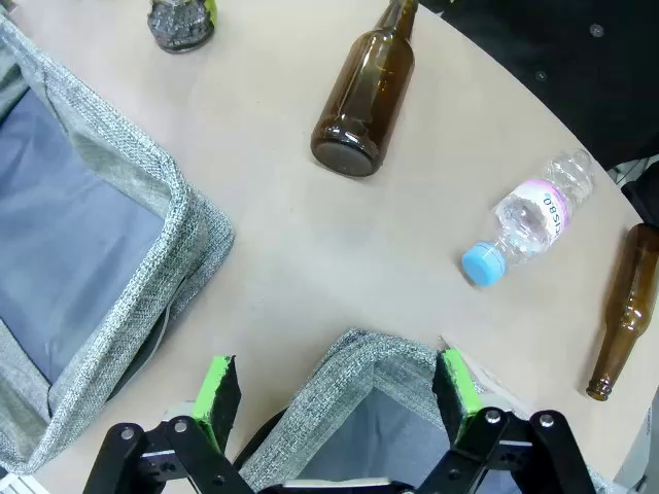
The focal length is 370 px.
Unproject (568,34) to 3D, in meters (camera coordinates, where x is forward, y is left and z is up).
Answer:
(0.279, -0.249, 0.227)

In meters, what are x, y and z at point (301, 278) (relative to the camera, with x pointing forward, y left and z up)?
(0.267, 0.020, -0.018)

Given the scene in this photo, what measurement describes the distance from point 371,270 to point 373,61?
15.7 cm

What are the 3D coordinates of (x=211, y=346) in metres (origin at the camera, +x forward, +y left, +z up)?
(0.250, 0.084, -0.066)

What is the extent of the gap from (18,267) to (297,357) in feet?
0.796

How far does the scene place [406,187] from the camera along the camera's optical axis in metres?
0.288

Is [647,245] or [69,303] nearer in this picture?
[69,303]

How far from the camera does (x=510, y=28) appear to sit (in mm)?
328

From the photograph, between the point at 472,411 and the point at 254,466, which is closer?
the point at 472,411

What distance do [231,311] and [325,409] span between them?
114mm

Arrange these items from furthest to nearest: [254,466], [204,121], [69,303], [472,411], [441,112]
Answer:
1. [441,112]
2. [204,121]
3. [69,303]
4. [254,466]
5. [472,411]

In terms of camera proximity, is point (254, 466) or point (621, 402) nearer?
point (254, 466)

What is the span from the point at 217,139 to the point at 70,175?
0.129 meters

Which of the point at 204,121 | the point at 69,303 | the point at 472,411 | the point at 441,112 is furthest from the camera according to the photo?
the point at 441,112

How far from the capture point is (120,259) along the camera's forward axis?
0.801 ft

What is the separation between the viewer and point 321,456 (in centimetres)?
24.4

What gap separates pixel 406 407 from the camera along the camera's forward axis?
256 millimetres

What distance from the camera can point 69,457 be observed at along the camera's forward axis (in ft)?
0.712

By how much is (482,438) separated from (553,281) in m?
0.272

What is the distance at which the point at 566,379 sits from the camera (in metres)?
0.286

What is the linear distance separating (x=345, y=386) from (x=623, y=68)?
406 millimetres

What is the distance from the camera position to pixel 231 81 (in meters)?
0.281

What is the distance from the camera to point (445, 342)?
274 mm
